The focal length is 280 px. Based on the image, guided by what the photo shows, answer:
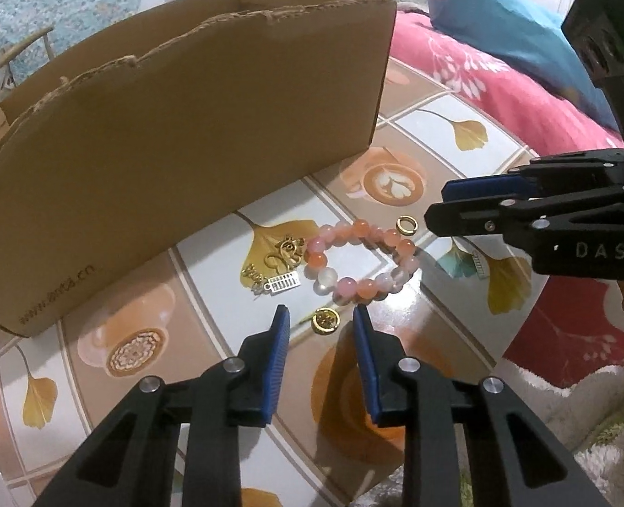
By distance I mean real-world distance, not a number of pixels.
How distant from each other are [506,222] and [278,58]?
0.396 ft

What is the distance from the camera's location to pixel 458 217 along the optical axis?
12.1cm

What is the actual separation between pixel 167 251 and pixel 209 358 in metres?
0.07

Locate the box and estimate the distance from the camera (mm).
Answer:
[174, 136], 102 mm

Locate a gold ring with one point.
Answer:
(326, 320)

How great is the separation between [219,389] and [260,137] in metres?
0.12

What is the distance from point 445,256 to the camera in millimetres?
148

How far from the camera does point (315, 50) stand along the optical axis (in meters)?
0.11

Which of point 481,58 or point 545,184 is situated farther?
point 481,58

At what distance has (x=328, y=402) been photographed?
4.31 inches

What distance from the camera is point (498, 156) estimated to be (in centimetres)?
19.3

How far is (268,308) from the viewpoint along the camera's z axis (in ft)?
0.43

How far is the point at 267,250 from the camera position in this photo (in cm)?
14.9

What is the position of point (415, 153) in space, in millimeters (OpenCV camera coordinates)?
(79, -76, 194)

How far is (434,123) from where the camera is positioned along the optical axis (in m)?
0.21

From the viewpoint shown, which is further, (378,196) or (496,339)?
(378,196)

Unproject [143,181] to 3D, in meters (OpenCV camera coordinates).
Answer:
(-0.076, -0.032, 0.108)

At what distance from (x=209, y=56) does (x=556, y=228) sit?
139mm

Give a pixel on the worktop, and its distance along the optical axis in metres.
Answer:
(210,273), 0.141 metres

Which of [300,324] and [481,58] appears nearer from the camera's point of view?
[300,324]

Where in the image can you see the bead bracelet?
(359, 260)
